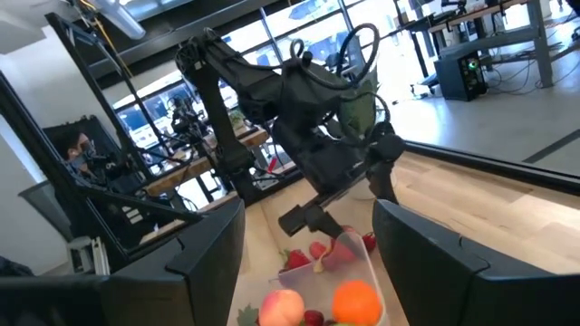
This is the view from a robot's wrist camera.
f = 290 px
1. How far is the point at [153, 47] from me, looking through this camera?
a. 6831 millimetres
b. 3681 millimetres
b
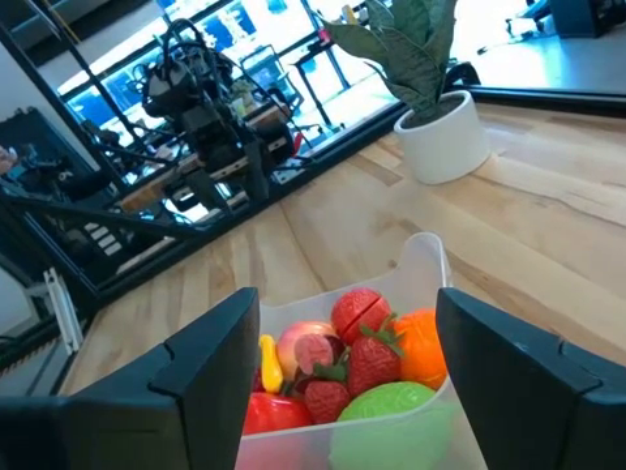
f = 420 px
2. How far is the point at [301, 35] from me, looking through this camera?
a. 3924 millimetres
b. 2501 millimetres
a
